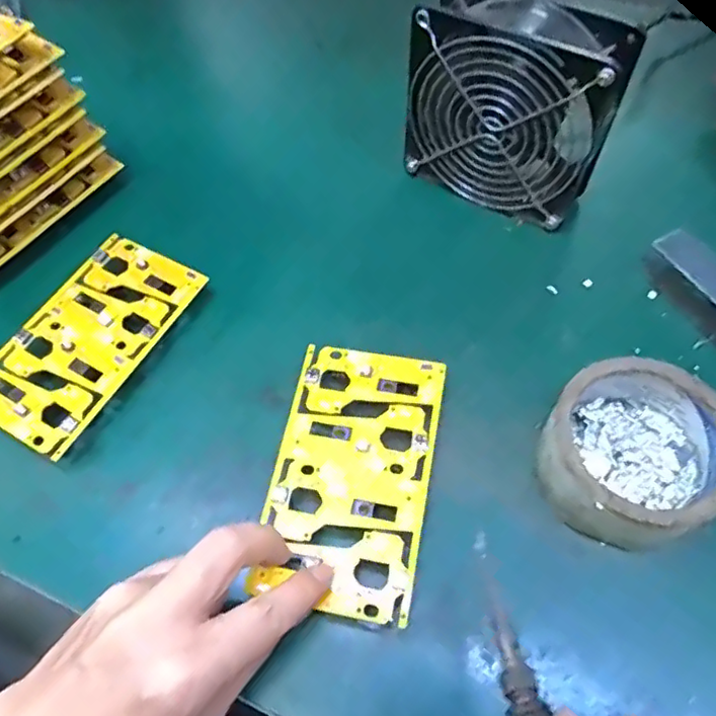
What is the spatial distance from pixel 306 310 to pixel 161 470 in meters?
0.129

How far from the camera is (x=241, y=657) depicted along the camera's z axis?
0.227 m

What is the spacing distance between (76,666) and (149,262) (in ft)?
0.790

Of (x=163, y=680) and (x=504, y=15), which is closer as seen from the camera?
(x=163, y=680)

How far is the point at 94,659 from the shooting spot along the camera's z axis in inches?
8.49

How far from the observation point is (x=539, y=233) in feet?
1.345

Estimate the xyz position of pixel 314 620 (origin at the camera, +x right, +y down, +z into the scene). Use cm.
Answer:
(-2.2, 13.0, 29.4)

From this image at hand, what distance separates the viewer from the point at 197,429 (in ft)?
1.133

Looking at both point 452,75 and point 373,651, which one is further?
point 452,75

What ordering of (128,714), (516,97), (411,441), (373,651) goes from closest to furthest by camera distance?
1. (128,714)
2. (373,651)
3. (411,441)
4. (516,97)

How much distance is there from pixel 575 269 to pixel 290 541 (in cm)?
24.8

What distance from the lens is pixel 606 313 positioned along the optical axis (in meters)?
0.378

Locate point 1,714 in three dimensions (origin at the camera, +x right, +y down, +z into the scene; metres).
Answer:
(-0.138, 0.138, 0.225)

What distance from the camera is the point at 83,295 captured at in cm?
37.5

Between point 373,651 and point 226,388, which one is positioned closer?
point 373,651

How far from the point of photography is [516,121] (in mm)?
358

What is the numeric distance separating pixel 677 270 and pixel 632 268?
0.033 m

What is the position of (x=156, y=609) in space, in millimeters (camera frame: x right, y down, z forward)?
(-75, 93, 218)

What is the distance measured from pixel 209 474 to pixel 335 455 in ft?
0.244

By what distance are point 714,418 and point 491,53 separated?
0.223m

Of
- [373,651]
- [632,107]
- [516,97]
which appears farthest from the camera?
[632,107]

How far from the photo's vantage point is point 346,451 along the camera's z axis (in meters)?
0.317

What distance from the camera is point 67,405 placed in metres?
0.336
